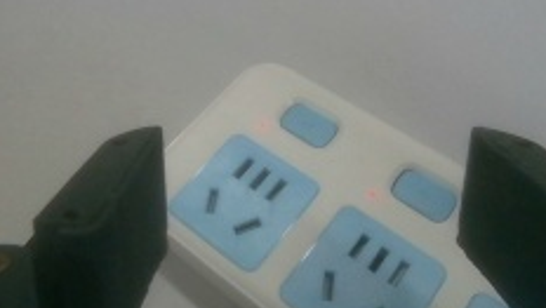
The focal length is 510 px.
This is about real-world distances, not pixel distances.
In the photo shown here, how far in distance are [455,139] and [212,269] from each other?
0.350ft

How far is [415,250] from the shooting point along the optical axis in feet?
0.469

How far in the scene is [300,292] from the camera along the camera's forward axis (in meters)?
0.139

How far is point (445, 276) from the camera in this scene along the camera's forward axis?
0.457ft

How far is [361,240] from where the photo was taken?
5.72 inches

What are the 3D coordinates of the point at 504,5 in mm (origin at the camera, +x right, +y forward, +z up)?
(105, 227, 67)

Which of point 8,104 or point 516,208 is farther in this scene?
point 8,104

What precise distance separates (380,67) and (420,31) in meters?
0.028

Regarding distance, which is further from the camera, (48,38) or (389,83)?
(48,38)

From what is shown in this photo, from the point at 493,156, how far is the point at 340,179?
0.069m

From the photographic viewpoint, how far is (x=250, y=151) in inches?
6.37

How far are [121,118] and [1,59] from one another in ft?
0.224

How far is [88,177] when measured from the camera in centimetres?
7.9

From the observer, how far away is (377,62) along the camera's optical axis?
215 mm

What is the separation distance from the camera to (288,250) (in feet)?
0.476

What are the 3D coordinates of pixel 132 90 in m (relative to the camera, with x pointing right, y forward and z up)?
(-0.059, 0.213, 0.027)

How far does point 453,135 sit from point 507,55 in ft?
0.161

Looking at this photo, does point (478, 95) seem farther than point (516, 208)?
Yes

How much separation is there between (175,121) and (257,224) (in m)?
0.073

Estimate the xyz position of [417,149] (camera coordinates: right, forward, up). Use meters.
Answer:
(0.045, 0.159, 0.002)

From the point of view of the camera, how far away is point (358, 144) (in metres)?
0.161

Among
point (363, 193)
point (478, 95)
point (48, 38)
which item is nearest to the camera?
point (363, 193)

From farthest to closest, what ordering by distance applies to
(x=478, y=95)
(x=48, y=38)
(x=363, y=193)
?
(x=48, y=38)
(x=478, y=95)
(x=363, y=193)
